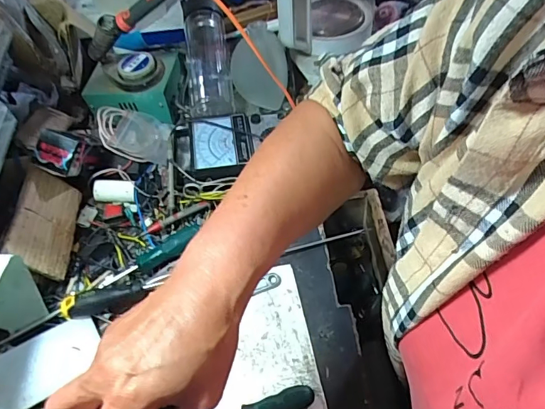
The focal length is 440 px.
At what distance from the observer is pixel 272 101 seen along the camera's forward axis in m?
0.710

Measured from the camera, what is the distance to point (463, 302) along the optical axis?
268 mm

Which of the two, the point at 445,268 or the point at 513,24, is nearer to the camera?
the point at 513,24

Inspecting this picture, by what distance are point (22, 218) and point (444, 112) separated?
483 millimetres

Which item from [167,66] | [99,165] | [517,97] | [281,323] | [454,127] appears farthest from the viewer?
[167,66]

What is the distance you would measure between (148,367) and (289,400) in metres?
0.256

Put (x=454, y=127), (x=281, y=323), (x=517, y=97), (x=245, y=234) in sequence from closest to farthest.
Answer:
(x=517, y=97) → (x=454, y=127) → (x=245, y=234) → (x=281, y=323)

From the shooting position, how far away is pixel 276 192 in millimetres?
323

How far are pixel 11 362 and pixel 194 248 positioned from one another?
0.349m

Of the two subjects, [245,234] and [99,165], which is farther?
[99,165]

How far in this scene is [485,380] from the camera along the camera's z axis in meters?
0.242

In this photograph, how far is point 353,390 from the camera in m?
0.492

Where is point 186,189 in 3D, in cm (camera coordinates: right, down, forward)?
(-11.9, -2.1, 61.4)

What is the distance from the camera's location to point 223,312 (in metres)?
0.285

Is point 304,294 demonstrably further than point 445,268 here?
Yes

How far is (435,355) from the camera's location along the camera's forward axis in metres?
0.292

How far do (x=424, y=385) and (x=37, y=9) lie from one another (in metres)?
0.762

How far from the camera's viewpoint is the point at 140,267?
0.576 metres

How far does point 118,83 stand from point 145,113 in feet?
0.187

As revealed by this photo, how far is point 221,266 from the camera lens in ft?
0.956

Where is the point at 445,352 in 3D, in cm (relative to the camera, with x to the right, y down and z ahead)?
(10.9, 9.3, 28.2)

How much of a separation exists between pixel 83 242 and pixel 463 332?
49.0cm

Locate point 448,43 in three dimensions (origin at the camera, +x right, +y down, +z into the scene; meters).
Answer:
(0.107, -0.098, 0.269)
